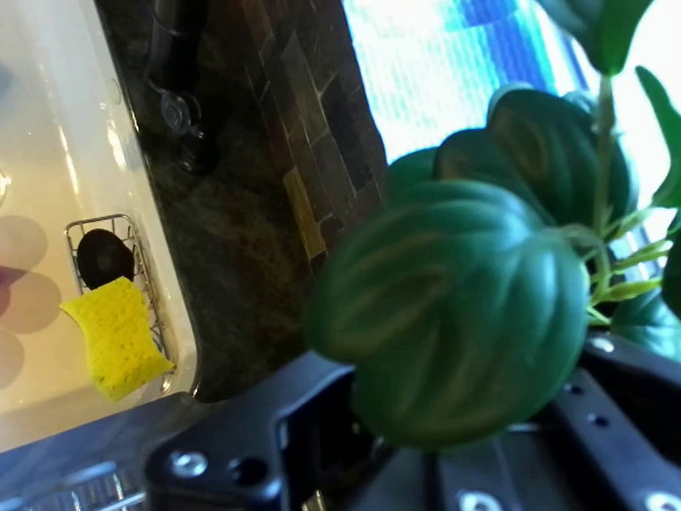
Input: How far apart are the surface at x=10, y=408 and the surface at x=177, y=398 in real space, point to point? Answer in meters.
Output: 0.29 m.
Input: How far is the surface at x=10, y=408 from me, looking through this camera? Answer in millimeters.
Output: 635 mm.
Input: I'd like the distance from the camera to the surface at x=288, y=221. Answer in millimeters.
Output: 602 mm.
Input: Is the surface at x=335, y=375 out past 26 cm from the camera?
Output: No.
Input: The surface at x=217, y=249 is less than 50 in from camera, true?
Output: Yes.
